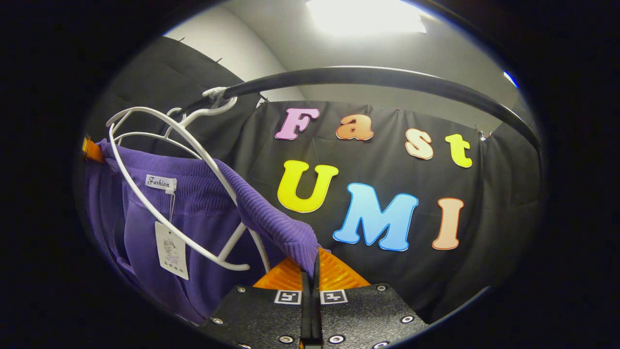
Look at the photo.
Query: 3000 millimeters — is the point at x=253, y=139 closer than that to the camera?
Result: Yes
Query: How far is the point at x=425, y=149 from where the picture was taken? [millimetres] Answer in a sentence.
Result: The estimated depth of the point at x=425, y=149 from the camera is 754 millimeters.
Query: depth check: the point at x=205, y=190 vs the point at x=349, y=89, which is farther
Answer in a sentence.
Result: Looking at the point at x=205, y=190 and the point at x=349, y=89, the one further back is the point at x=349, y=89.
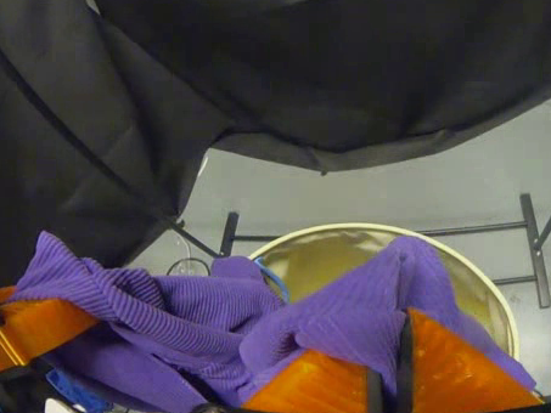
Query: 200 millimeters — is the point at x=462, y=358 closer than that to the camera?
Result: Yes
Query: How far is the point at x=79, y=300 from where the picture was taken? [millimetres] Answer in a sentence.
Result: The estimated depth of the point at x=79, y=300 from the camera is 220 millimeters.
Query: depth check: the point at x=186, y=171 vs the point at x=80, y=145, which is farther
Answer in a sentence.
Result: Looking at the point at x=186, y=171 and the point at x=80, y=145, the one further back is the point at x=186, y=171.
